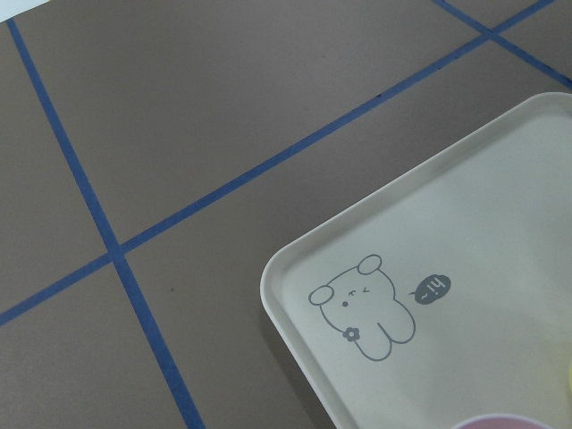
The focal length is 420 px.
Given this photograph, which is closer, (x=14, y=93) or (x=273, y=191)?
(x=273, y=191)

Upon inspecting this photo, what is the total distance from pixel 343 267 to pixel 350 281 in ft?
0.039

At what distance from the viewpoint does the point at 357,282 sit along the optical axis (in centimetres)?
29.2

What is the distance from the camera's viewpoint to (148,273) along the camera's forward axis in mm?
317

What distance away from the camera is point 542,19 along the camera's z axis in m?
0.404

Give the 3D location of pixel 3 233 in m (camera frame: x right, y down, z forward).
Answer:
(-0.241, 0.014, 0.352)

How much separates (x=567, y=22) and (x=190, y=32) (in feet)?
1.258

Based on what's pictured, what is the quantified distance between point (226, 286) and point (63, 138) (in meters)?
0.235

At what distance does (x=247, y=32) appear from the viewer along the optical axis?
1.468 ft

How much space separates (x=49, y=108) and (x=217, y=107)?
0.180 meters

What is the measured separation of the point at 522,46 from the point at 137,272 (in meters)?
0.399

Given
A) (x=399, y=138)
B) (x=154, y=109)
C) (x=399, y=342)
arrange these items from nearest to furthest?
(x=399, y=342) < (x=399, y=138) < (x=154, y=109)

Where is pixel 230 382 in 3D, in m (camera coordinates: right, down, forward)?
(-0.037, 0.107, 0.270)

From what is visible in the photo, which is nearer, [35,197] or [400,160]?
[400,160]

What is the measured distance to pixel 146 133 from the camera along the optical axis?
0.391 metres

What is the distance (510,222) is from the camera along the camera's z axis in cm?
30.1

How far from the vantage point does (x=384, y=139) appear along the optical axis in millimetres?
354

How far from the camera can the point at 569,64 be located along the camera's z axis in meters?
0.371

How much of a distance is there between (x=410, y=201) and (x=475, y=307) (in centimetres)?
8.9

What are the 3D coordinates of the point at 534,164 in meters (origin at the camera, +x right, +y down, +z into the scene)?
(0.193, -0.041, 0.321)

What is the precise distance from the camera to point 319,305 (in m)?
0.287

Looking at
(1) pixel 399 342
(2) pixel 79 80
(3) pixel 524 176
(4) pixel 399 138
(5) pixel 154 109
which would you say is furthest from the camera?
(2) pixel 79 80

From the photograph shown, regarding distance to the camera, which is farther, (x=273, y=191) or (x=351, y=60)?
(x=351, y=60)
